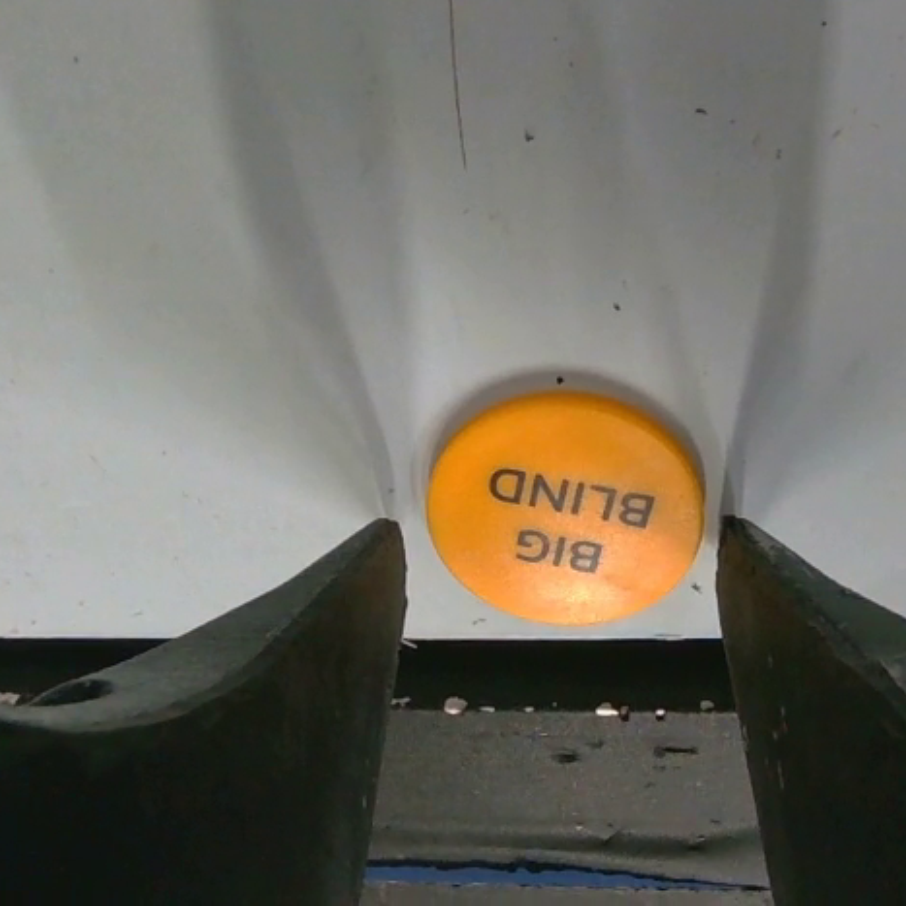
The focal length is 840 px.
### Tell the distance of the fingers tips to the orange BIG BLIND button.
1.3 cm.

